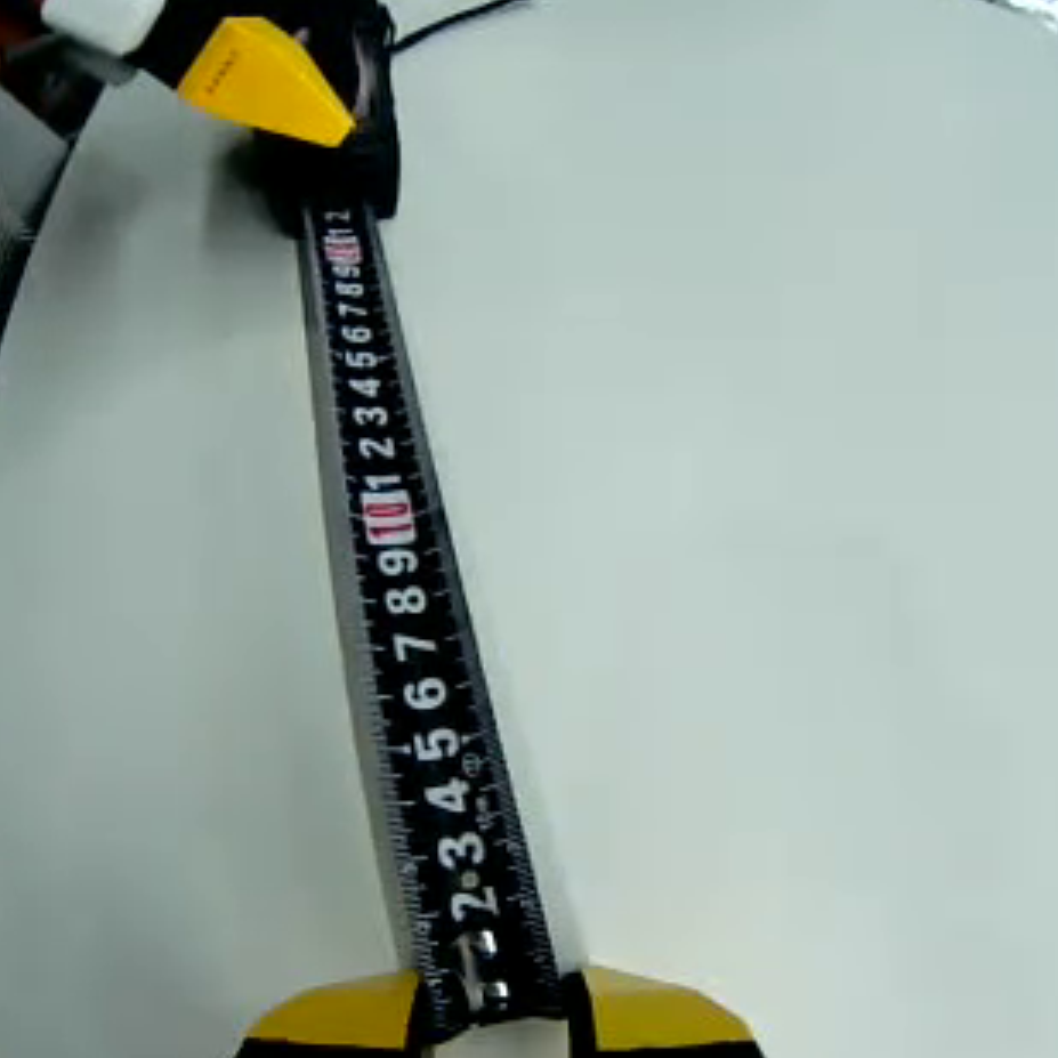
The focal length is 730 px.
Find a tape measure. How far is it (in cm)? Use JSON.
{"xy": [446, 816], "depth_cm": 12.9}
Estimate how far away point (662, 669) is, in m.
0.150
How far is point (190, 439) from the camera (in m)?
0.179
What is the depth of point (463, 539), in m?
0.163
